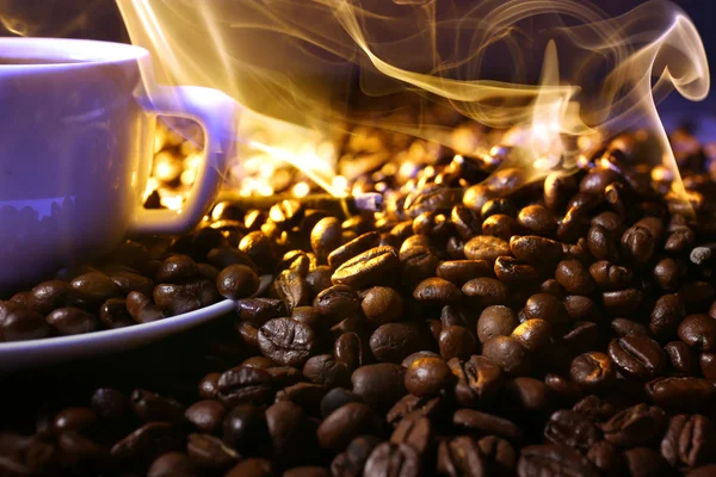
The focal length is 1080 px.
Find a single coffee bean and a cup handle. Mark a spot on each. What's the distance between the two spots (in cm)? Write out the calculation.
Single coffee bean: at (368, 268), depth ≈ 20.0 cm
Cup handle: at (213, 161), depth ≈ 21.2 cm
Offset in the image plane ≈ 3.7 cm
Depth offset = 21.2 − 20.0 = 1.2 cm
Distance = √(offset in the image plane² + depth offset²) = √(3.7² + 1.2²) = 3.9 cm
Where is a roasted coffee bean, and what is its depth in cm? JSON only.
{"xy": [146, 443], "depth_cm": 16.6}
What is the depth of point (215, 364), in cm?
19.4
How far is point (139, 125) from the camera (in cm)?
20.4
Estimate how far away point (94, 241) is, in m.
0.203
